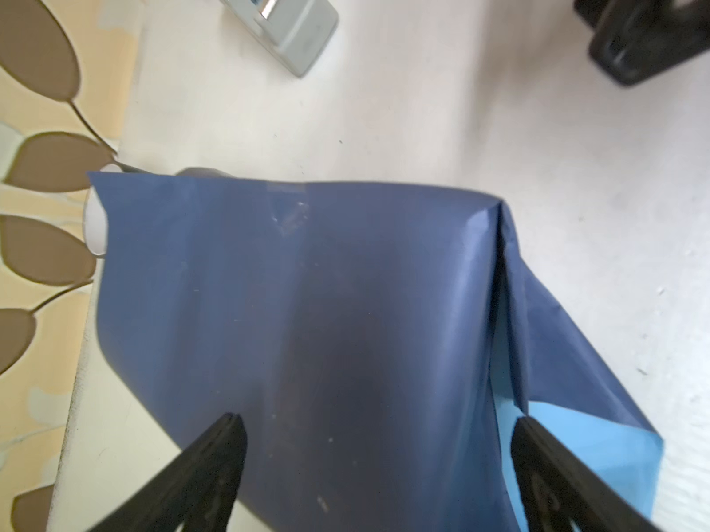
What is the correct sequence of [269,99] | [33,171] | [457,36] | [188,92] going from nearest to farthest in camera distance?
1. [457,36]
2. [269,99]
3. [188,92]
4. [33,171]

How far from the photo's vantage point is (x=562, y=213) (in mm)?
138

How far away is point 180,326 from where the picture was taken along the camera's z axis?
177 mm

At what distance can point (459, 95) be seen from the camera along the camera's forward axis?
172mm

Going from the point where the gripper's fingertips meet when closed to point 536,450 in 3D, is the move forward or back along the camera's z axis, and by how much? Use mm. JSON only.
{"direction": "back", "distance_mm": 18}

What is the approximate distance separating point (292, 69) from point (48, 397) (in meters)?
0.509

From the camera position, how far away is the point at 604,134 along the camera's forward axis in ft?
0.431

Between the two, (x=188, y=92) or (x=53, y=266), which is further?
(x=53, y=266)

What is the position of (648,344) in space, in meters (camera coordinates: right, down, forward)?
(0.127, 0.032, 0.117)

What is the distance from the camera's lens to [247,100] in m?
0.280

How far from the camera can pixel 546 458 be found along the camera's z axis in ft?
0.234

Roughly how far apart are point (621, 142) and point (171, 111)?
417mm

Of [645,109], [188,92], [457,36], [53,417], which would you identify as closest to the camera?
[645,109]

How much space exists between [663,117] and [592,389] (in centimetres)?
11.8

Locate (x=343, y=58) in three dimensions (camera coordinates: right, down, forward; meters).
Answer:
(-0.007, -0.145, 0.222)

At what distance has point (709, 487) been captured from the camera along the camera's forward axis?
0.343 ft

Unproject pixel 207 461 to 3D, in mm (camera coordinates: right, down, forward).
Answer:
(-38, 47, 80)

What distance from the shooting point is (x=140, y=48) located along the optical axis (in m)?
0.410

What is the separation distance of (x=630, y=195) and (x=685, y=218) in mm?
21

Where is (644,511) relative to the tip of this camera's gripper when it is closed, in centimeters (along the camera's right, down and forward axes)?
(11.3, 4.5, 1.9)

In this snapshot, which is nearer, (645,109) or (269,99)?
(645,109)

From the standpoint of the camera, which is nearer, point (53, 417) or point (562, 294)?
point (562, 294)

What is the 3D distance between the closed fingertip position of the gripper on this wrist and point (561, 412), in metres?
0.095

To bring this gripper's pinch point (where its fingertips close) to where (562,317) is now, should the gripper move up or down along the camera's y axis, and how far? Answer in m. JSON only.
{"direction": "up", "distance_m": 0.028}

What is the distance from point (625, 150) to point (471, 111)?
0.254 feet

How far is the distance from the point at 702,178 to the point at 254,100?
0.304 meters

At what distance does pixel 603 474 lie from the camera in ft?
0.393
